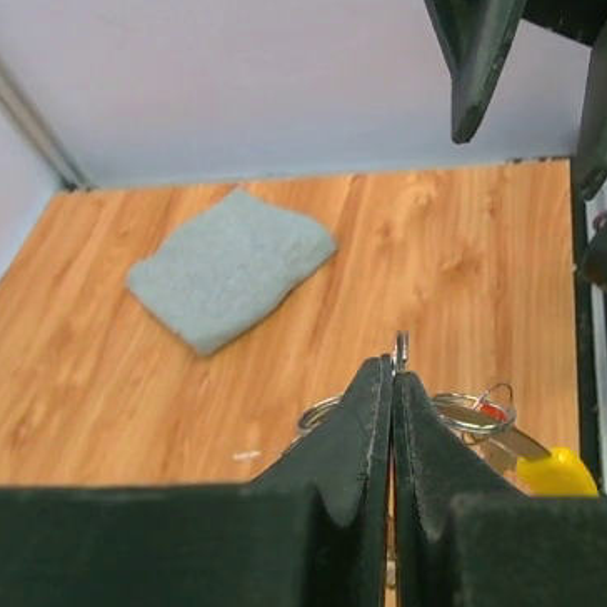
Quick check: width of the grey cloth square at (225, 269), in inches?
Answer: 7.3 in
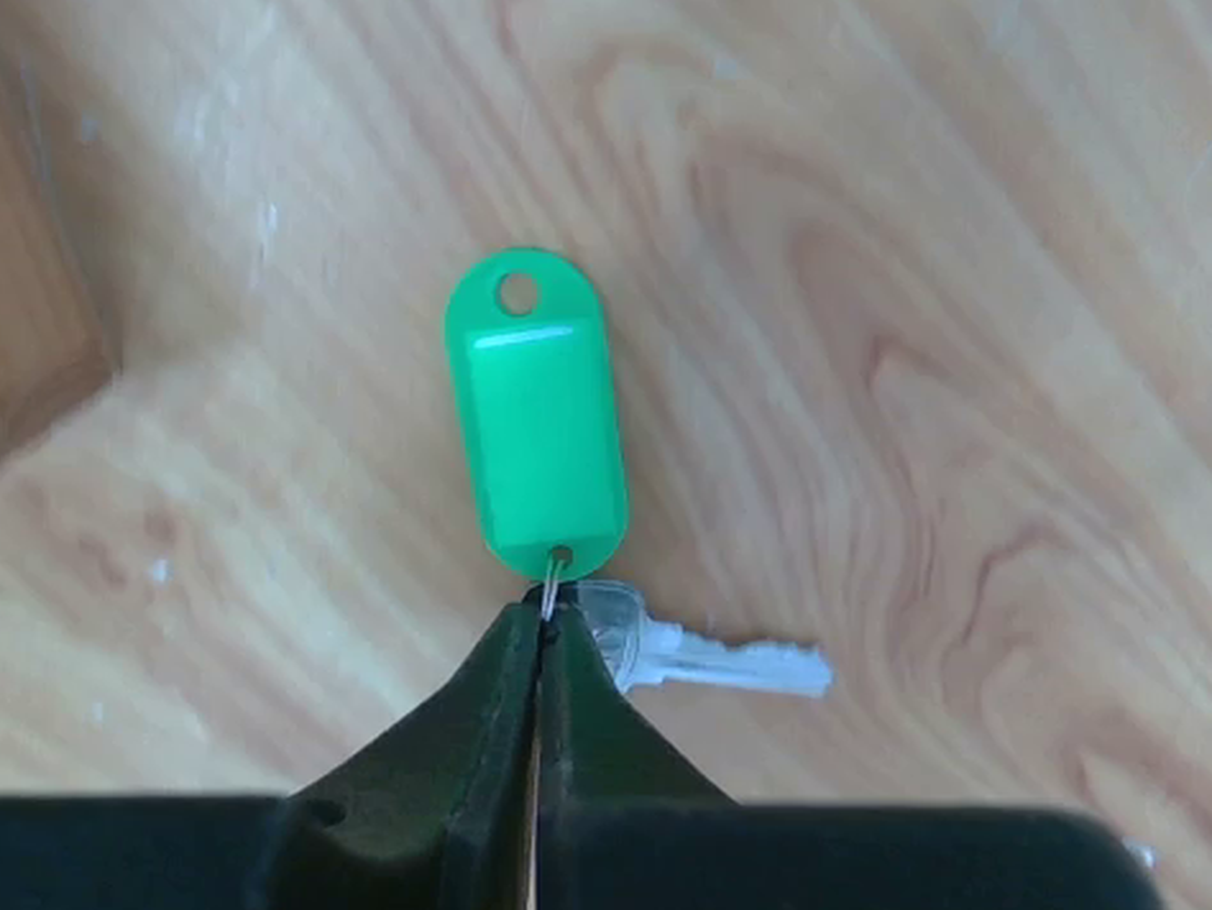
Quick check: width of the green key tag at (528, 348), in inches?
Answer: 0.9 in
